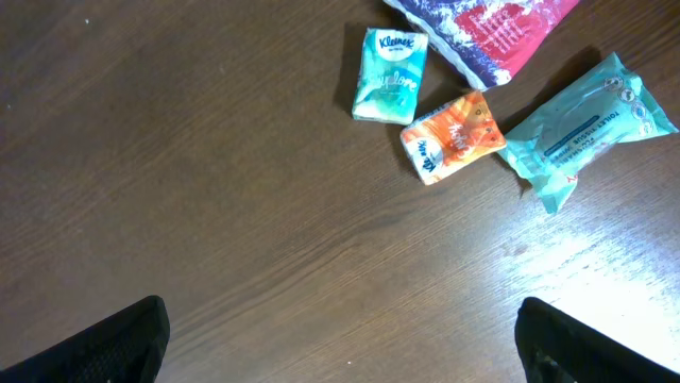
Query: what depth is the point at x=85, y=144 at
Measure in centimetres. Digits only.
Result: 34.1
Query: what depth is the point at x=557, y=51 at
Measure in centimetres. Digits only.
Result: 30.6
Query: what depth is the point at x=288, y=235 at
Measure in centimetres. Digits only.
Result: 34.0
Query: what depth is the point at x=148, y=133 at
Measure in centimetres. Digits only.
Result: 33.6
